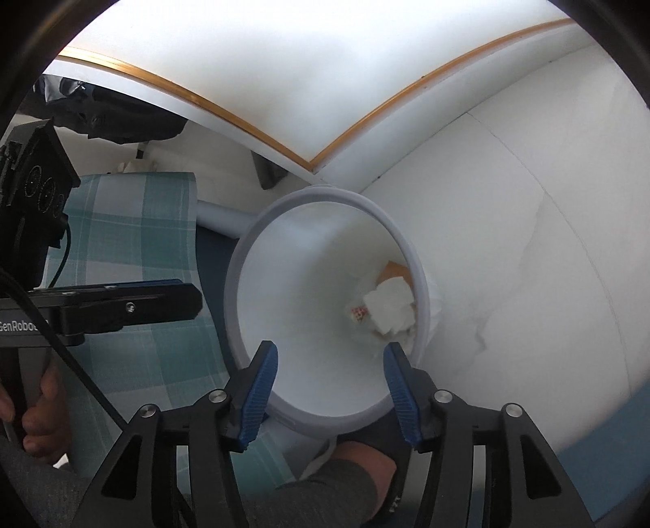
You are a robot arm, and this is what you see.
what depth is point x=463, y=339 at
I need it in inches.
Somewhere near 12.9 inches.
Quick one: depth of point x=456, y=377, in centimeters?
Approximately 32.6 centimeters.
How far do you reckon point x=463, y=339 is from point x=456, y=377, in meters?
Looks like 0.060 meters.
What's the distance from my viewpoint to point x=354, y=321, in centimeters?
Maybe 38.6 centimeters.
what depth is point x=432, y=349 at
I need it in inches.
Its depth is about 13.8 inches.
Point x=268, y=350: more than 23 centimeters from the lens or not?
No.
